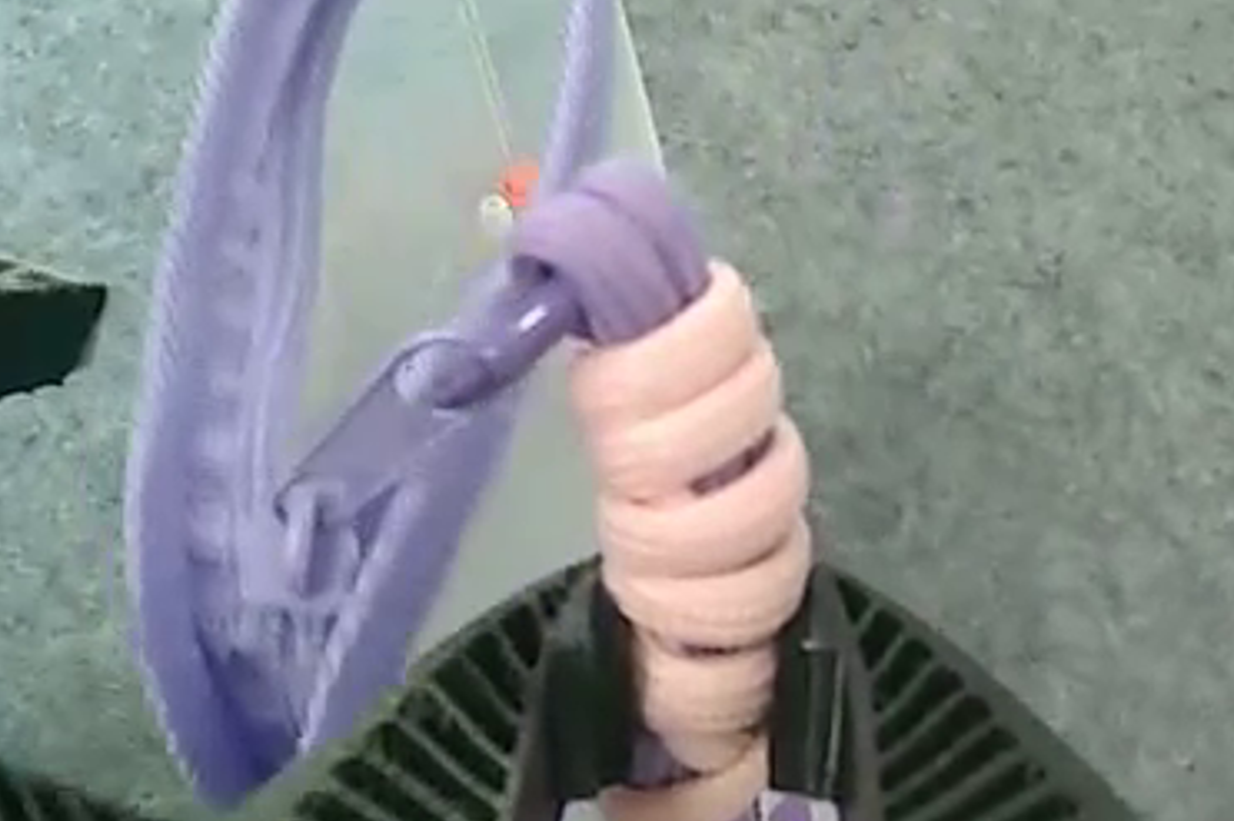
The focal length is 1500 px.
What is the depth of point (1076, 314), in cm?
39.0
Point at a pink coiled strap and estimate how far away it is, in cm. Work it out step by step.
Location: (686, 447)
Edges: (603, 564), (812, 547)
Size in the image = √((812 - 603)² + (564 - 547)²) = 210 px
True size ≈ 1.6 cm
Distance = focal length · true size / size in the image = 1500 · 1.6 / 210 = 11.4 cm
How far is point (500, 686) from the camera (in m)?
0.113
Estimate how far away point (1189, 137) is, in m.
0.415
